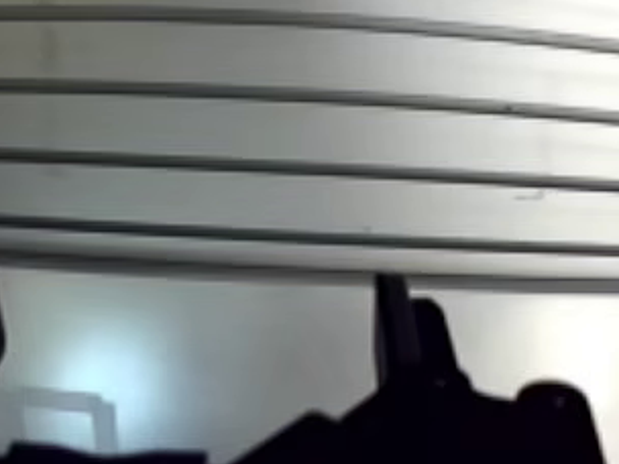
range to the point at column 318, row 27: 0.492 m
range to the point at column 257, row 72: 0.501 m
range to the point at column 170, row 324: 0.558 m
range to the point at column 267, row 277: 0.549 m
range to the point at column 222, row 70: 0.500 m
range to the point at column 597, row 13: 0.485 m
the point at column 585, row 294 depth (from camera): 0.555 m
true distance the point at column 170, row 324 to the point at column 585, row 294: 0.306 m
